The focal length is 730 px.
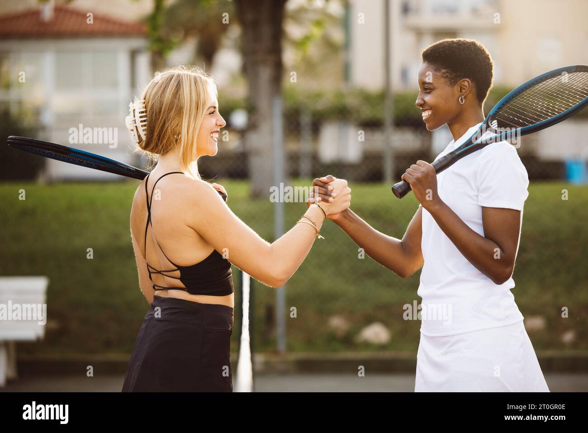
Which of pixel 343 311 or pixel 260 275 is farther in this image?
pixel 343 311

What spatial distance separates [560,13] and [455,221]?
82.7ft

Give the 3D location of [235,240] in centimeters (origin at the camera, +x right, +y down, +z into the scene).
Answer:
(-20, 8, 249)

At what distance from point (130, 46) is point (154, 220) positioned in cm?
1731

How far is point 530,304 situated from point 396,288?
154cm

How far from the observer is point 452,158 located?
2621 mm

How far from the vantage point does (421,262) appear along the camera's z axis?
3002mm

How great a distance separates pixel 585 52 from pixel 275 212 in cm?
2078

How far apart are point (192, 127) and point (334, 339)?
5638 mm

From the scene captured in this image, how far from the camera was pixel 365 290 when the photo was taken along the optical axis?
843cm

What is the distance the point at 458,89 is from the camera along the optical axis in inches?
106

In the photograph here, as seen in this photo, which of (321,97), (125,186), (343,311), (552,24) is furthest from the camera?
(552,24)

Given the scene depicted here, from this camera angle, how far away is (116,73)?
1875cm

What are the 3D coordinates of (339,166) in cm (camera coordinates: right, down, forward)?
(100, -110, 1584)

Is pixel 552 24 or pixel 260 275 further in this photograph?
pixel 552 24

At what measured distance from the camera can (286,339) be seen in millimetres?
7918

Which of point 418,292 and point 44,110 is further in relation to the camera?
point 44,110

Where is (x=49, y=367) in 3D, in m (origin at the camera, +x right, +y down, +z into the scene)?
(-2.46, 1.52, 7.31)

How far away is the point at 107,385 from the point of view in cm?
680

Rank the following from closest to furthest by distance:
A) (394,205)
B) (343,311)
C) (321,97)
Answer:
1. (343,311)
2. (394,205)
3. (321,97)

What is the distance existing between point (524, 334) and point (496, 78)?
24.5 m

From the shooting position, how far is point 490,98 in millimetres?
18469
